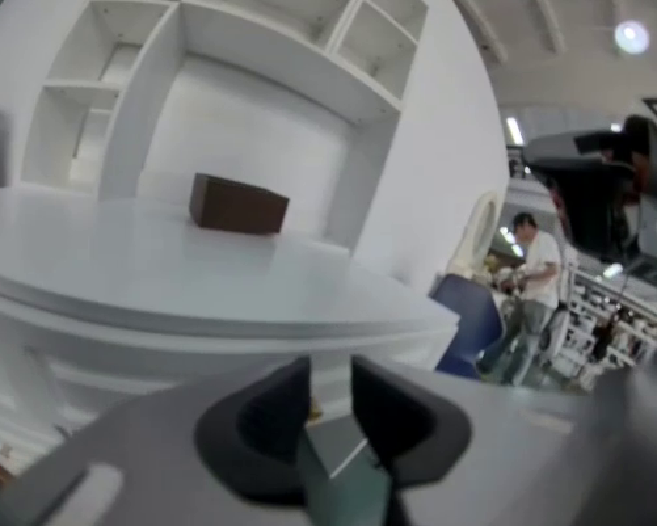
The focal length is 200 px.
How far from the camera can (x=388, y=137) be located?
552mm

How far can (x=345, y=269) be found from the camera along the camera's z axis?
15.91 inches

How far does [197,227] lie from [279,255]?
0.174 metres

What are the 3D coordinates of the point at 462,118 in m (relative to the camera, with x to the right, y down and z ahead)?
(0.877, -0.950, 0.972)

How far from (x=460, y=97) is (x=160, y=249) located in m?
1.656

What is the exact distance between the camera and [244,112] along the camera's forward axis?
0.518 m

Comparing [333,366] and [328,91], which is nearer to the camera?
[333,366]

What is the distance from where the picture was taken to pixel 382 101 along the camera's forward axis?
49.3cm

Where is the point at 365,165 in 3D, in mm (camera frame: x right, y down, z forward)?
(126, -334, 631)

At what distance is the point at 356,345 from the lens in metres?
0.184

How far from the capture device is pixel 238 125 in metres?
0.526

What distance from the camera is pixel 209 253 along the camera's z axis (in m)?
0.236

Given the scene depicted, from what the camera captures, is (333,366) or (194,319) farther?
(333,366)

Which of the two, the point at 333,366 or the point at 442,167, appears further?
the point at 442,167

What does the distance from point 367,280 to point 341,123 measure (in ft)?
2.135

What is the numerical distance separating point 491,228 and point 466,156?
93.3 cm

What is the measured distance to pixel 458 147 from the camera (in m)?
1.034

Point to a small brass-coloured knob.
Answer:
[314, 415]
